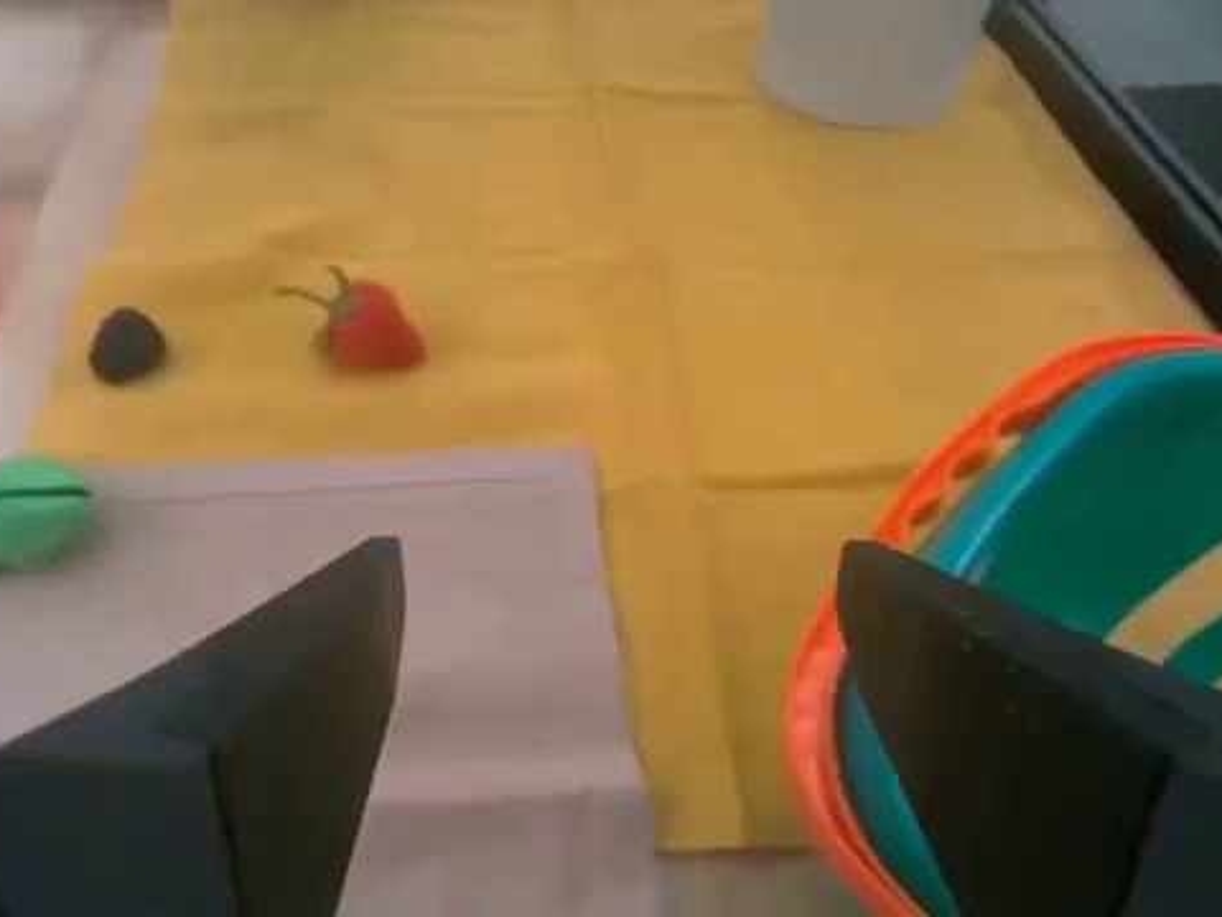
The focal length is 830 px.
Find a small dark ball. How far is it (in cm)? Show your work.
Location: (128, 345)
Edge pixels: (98, 376), (152, 322)
Size in pixels = √((152 − 98)² + (376 − 322)²) = 76 px
Physical size ≈ 2.7 cm
Depth = focal length × physical size / size in pixels = 830 × 2.7 / 76 = 29.5 cm
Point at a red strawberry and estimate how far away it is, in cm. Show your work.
Location: (370, 342)
Edge pixels: (321, 348), (391, 292)
Size in pixels = √((391 − 321)² + (348 − 292)²) = 90 px
Physical size ≈ 3.2 cm
Depth = focal length × physical size / size in pixels = 830 × 3.2 / 90 = 29.5 cm
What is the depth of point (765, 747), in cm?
22.7
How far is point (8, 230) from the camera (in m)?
0.347
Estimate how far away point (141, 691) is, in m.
0.067
